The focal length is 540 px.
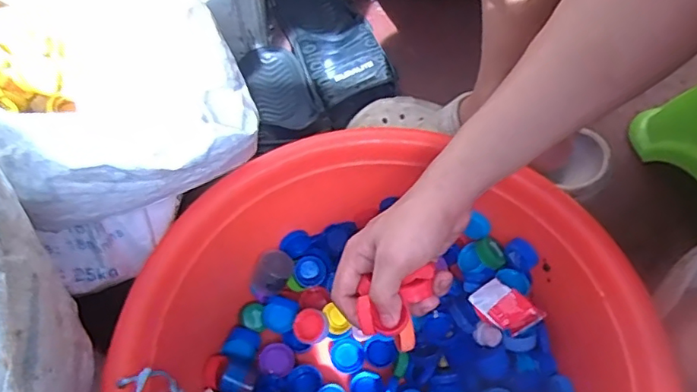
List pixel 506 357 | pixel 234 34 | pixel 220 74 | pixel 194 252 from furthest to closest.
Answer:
pixel 234 34, pixel 506 357, pixel 194 252, pixel 220 74

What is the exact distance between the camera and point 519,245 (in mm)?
460

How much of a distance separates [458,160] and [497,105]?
0.045 m

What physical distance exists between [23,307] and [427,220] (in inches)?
9.74

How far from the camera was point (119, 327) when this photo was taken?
0.372 m

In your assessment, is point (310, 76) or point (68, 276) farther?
point (310, 76)

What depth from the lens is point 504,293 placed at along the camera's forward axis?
46.4 centimetres

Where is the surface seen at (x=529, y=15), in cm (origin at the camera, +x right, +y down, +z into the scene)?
(13.6, -13.6, 40.6)

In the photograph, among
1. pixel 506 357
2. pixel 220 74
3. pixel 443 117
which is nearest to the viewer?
pixel 220 74

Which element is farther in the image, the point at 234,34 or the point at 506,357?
the point at 234,34

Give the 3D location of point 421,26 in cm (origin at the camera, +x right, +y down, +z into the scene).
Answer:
(9.5, -22.1, 70.0)

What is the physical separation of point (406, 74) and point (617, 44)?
1.175ft

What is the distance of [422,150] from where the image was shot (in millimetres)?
465

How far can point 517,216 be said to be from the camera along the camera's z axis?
18.14 inches

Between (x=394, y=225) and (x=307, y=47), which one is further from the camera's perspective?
(x=307, y=47)

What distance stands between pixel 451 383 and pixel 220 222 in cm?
24.0

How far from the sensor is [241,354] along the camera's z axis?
1.616ft

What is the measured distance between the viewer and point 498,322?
471 millimetres

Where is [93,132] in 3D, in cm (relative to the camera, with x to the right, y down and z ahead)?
(-16.4, -4.1, 34.4)

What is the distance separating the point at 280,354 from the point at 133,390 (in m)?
0.157

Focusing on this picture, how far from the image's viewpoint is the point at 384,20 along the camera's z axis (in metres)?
0.705

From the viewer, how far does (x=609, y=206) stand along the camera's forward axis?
1.988 feet

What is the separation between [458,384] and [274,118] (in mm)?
341
